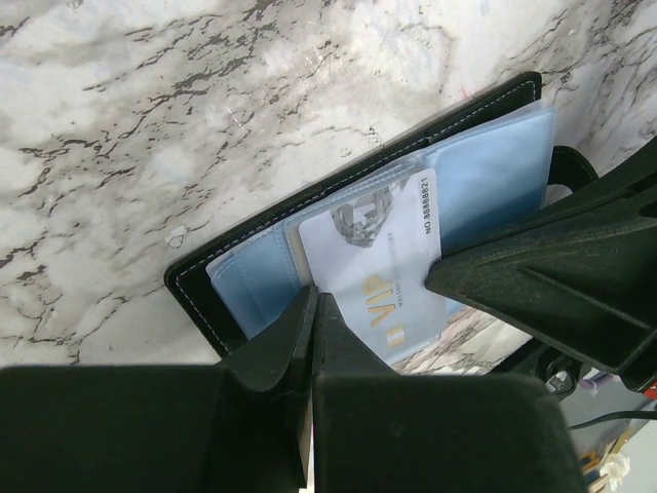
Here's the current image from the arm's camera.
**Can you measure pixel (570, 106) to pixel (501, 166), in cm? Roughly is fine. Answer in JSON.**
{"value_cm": 6}

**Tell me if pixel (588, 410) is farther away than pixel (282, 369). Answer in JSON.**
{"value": true}

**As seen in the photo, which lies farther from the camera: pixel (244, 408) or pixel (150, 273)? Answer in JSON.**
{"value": "pixel (150, 273)"}

